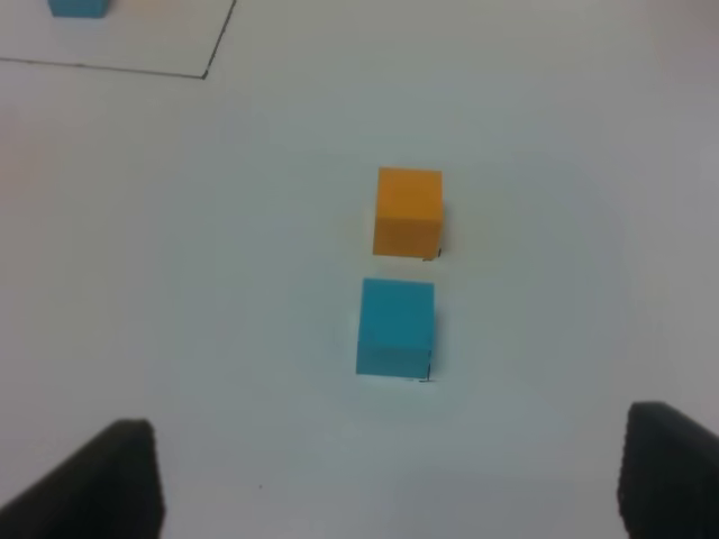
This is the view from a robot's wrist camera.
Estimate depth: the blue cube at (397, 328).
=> About 36.6 cm.
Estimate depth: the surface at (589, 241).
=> About 45.5 cm.
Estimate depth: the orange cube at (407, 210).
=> About 41.1 cm.
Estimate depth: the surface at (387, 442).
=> About 37.3 cm.
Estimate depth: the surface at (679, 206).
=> About 47.4 cm.
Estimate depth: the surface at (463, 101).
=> About 52.4 cm.
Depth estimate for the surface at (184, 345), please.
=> Roughly 40.1 cm.
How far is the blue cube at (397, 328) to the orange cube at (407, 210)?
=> ~8.1 cm
